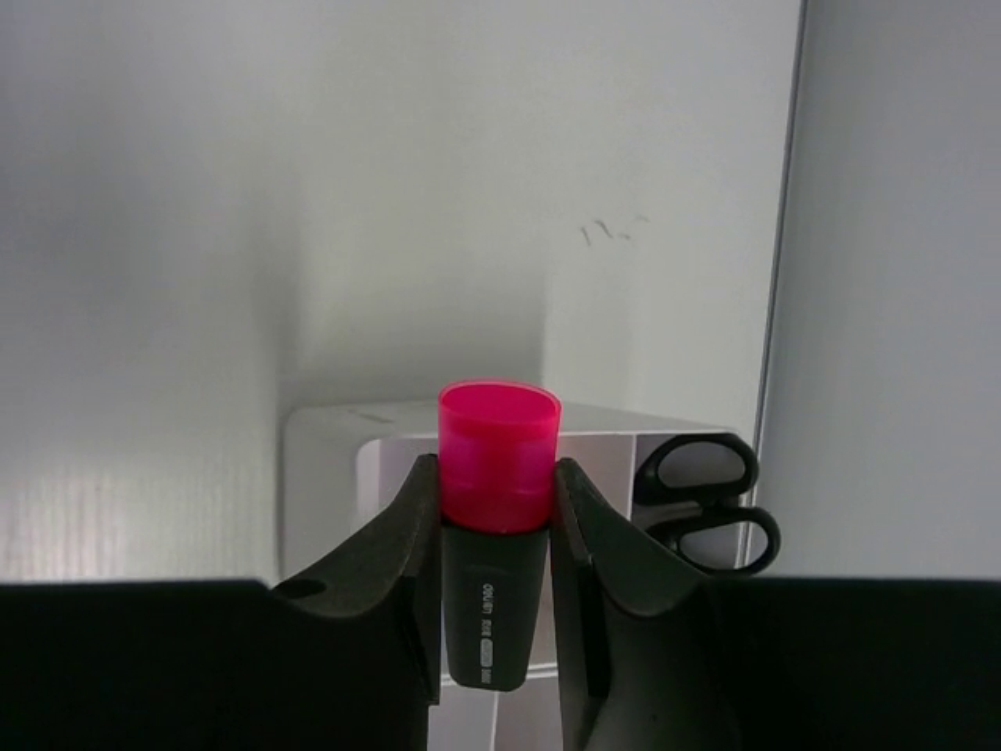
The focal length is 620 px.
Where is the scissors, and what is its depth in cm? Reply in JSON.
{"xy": [713, 501], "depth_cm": 25.7}
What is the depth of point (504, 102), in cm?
32.3
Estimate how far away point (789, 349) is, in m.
0.573
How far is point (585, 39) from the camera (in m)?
0.356
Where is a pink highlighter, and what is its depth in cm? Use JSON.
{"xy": [498, 429], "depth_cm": 12.3}
